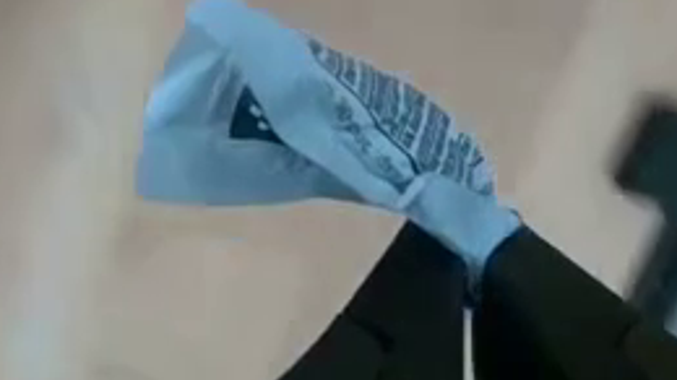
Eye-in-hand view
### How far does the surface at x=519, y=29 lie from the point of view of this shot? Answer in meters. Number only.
0.182

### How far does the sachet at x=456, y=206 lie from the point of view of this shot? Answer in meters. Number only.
0.102

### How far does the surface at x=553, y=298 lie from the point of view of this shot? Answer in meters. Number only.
0.079

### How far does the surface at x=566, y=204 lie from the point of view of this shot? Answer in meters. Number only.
0.205

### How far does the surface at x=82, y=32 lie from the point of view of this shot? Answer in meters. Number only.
0.173

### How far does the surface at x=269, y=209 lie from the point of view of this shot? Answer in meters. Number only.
0.199

